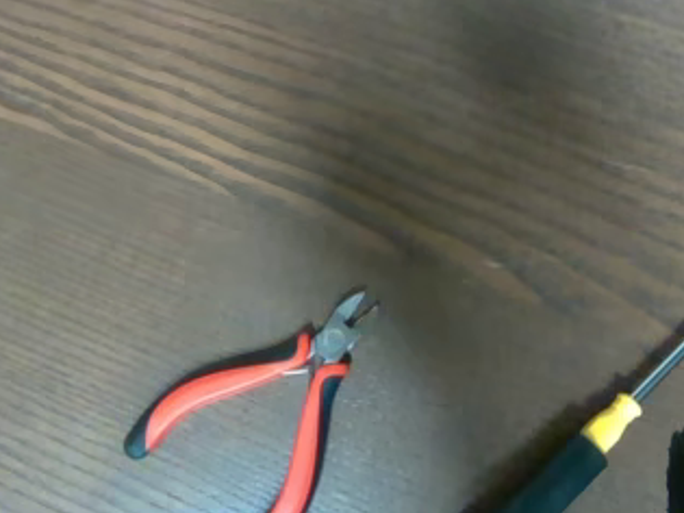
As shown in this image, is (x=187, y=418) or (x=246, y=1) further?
(x=246, y=1)

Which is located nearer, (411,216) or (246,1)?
(411,216)

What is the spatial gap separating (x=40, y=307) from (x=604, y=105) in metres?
0.257

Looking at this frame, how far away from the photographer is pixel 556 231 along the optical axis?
29.6cm

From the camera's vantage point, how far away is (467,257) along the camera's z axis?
0.295 meters

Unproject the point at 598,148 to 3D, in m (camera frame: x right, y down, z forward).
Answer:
(0.110, -0.047, 0.303)

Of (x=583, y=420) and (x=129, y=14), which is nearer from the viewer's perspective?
(x=583, y=420)

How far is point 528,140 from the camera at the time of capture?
30.4 centimetres

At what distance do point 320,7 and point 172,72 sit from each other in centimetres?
7.4

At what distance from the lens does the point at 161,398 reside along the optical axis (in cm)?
28.5

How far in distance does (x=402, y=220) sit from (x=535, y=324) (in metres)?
0.068

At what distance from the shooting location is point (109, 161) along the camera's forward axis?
30.5cm

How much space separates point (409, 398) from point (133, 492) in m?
0.113

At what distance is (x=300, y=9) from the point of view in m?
0.318

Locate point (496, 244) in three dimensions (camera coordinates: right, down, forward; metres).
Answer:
(0.064, -0.005, 0.296)

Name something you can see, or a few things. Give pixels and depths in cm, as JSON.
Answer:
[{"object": "pliers", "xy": [307, 438], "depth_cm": 27.2}, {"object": "screwdriver", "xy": [563, 474], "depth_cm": 26.7}]

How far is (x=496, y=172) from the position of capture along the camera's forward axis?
0.989ft

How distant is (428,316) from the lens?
290mm
